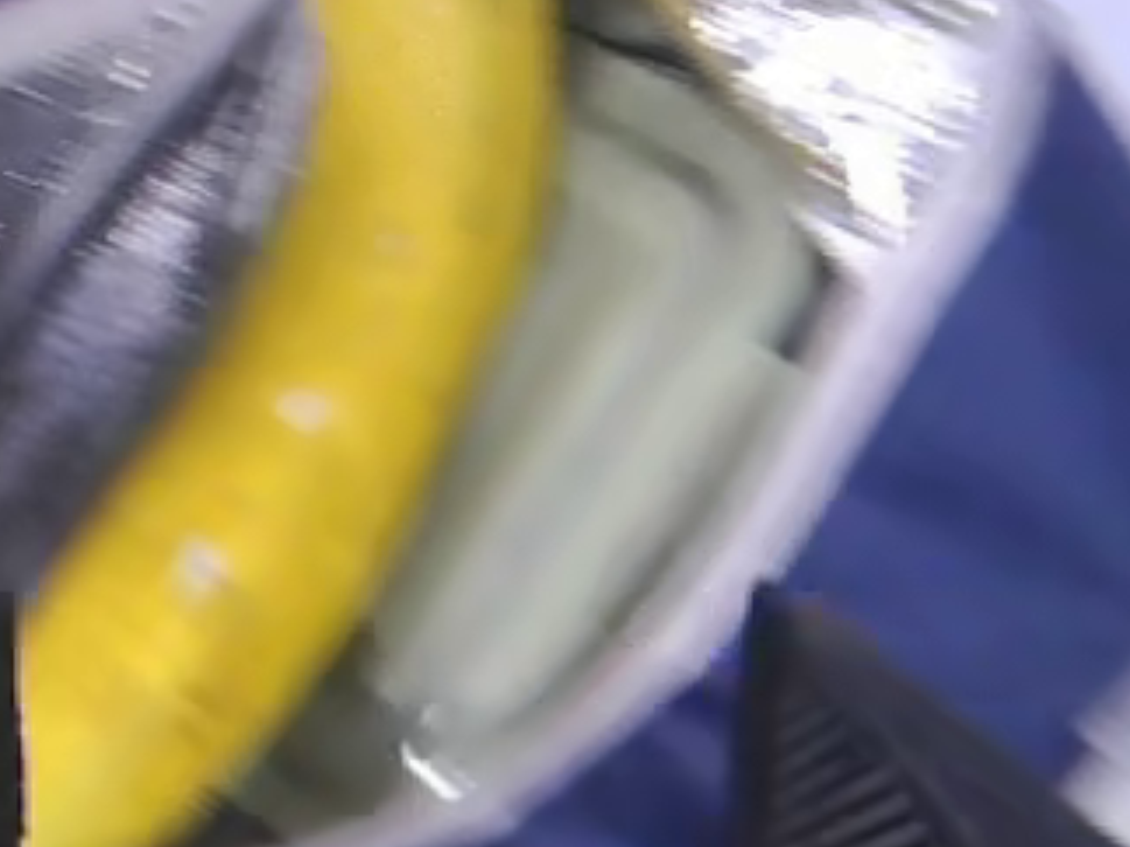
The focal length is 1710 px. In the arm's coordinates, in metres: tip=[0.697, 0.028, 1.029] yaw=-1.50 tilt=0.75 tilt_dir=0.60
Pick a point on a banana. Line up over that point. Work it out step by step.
Banana: pixel (306, 386)
Spot straight below the gripper: (863, 710)
Offset right in the picture ≈ -0.064 m
Offset up in the picture ≈ 0.050 m
Picture right, in the arm's axes = (cos(yaw), sin(yaw)) = (cos(-1.50), sin(-1.50)) = (0.071, -0.997)
Picture up, in the arm's axes = (-sin(yaw), cos(yaw)) = (0.997, 0.071)
Move = offset right · picture right + offset up · picture up = -0.064 · (0.071, -0.997) + 0.050 · (0.997, 0.071) = (0.045, 0.067) m
New position = tip + move = (0.697, 0.028) + (0.045, 0.067) = (0.742, 0.095) m
Length of the move = √(0.045² + 0.067²) = 0.081 m
Lined up already (within 0.02 m)? 0.081 ≥ 0.02, so no
